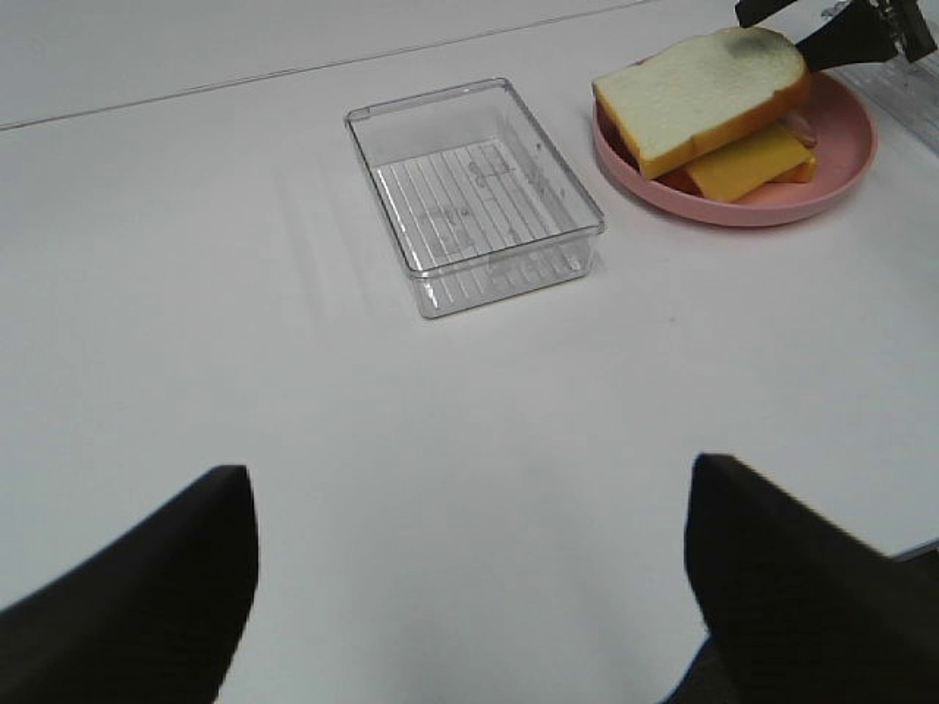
From the camera's own point of view, is the cheese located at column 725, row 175 toward its left or right?
Answer:
Right.
Is the cheese neither right of the centre nor in the exact middle of the photo?
Answer:
No.
If one arm comes in from the left edge of the photo and another from the right, which arm is nearer to the plate located at column 842, row 123, right or left?
Answer:
Right.
Should a person facing the camera turn left to look at the plate located at column 842, row 123?
Answer:
Yes.
